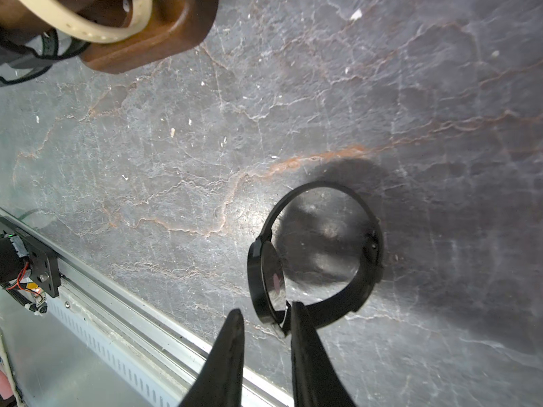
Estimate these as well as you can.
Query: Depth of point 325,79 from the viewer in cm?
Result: 11.4
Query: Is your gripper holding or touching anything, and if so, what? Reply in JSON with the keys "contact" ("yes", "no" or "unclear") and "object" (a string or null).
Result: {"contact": "unclear", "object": "black watch"}
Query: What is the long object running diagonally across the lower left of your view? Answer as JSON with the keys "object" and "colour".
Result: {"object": "metal rail", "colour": "silver"}
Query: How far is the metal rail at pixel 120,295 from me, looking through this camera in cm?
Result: 25.8
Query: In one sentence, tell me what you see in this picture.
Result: A black watch with its strap forming a loop lies on a grey, marble-patterned surface at the tips of dark gripper fingers, with a metal rail at the lower left and a brown object with a cream-coloured curved part at the upper left.
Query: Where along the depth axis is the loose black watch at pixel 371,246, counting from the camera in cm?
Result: 11.2
